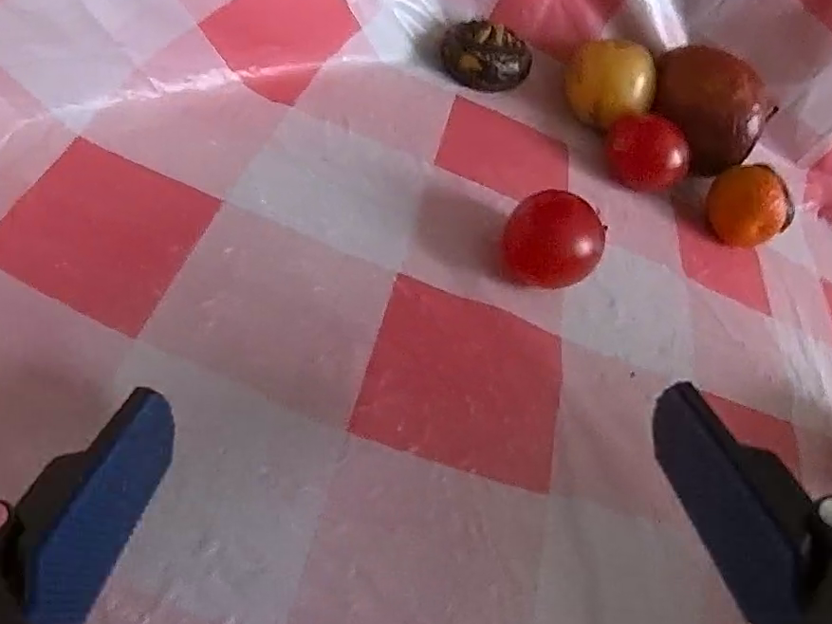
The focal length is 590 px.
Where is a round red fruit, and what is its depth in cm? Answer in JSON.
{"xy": [557, 235], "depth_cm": 17.6}
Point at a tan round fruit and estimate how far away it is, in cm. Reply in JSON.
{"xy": [609, 77], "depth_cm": 25.1}
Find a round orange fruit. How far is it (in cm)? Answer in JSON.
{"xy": [751, 210], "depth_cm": 23.4}
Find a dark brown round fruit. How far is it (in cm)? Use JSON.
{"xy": [710, 90], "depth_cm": 23.9}
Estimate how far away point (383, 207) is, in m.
0.192
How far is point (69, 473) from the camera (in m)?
0.073
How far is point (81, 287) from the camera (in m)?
0.135
